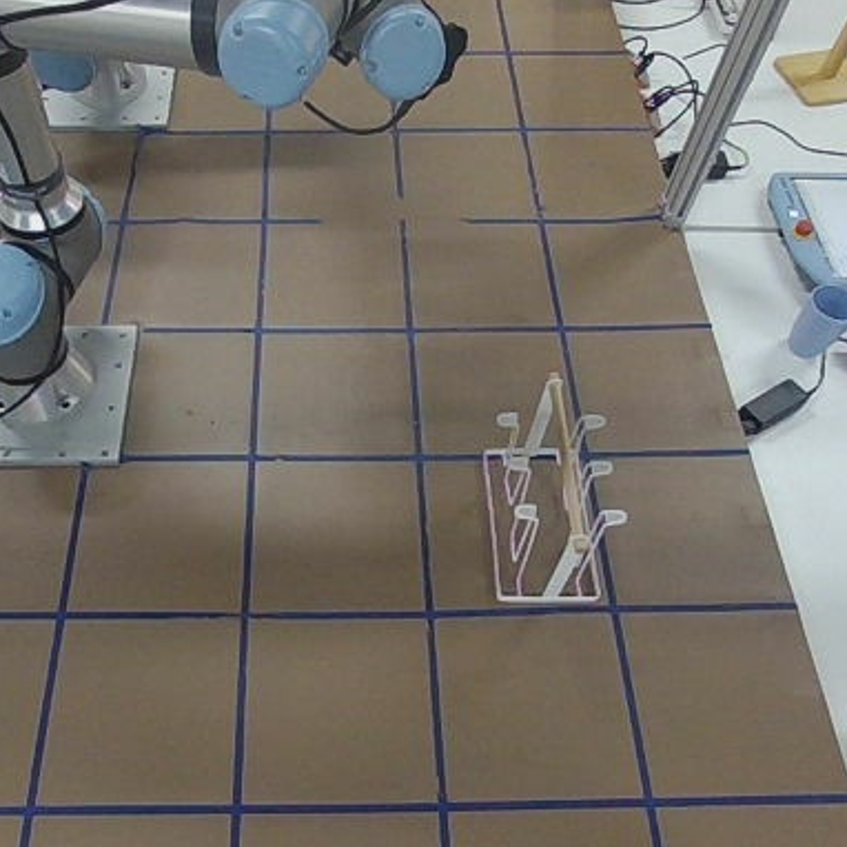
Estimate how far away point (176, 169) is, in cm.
149.7
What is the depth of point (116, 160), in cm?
150.0
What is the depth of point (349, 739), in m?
0.99
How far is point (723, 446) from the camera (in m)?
1.18
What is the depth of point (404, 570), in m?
1.09
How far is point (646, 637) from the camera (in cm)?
104.4
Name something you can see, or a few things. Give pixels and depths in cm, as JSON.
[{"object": "wooden stand", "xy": [828, 76], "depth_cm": 171.2}, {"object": "blue cup on desk", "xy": [832, 309], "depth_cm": 131.1}, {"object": "aluminium frame post", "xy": [752, 38], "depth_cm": 112.2}, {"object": "white wire cup rack", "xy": [544, 535], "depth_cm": 111.6}, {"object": "black power adapter", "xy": [761, 411], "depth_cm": 128.5}]
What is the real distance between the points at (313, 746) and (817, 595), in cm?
74.3
